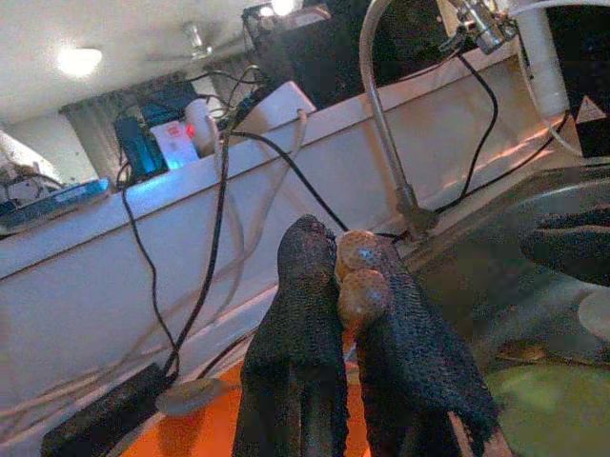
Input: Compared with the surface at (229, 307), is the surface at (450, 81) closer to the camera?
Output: No
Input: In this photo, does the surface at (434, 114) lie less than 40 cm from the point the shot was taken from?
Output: No
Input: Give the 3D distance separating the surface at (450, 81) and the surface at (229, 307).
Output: Approximately 50.5 cm.
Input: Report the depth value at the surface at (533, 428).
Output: That's 41.7 cm.
